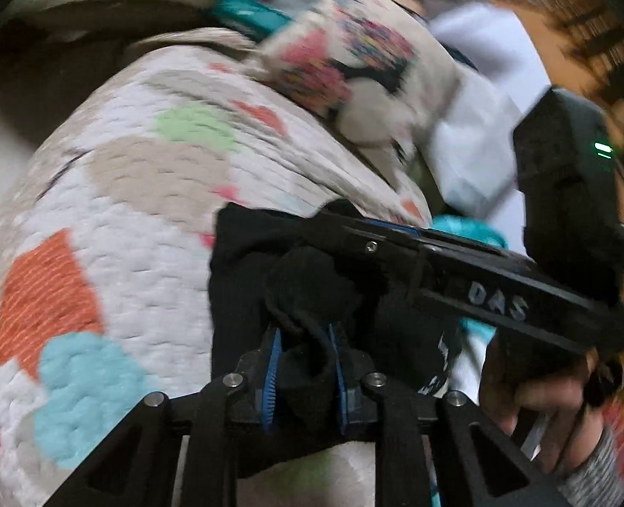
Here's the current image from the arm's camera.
1. Depth ordering question: the surface at (x=178, y=216) in front of the surface at (x=137, y=73) relative to the camera?
1: Yes 2: No
1: Yes
2. I'd like the distance from the camera to the surface at (x=197, y=75).
1: 0.273 m 2: 0.141 m
1: 0.273 m
3. What distance separates the surface at (x=139, y=227) from the camera?
1: 0.257 m 2: 0.157 m
2: 0.157 m
4. Of the surface at (x=407, y=98) and the surface at (x=487, y=313), which lies nearer to the camera?
1: the surface at (x=407, y=98) 2: the surface at (x=487, y=313)
2: the surface at (x=487, y=313)
5. Tell me how far into the scene the surface at (x=257, y=82) sits, measured from the camera.
1: 0.061 m 2: 0.201 m 3: 0.365 m 4: 0.110 m
3: 0.365 m
6. Please estimate how far the surface at (x=257, y=82) lies from the surface at (x=407, y=98).
1: 0.103 m 2: 0.277 m 3: 0.168 m
2: 0.277 m
7. Estimate the real-world distance between the surface at (x=197, y=75) and the surface at (x=137, y=73).
1: 0.051 m 2: 0.146 m 3: 0.030 m 4: 0.086 m
4: 0.086 m
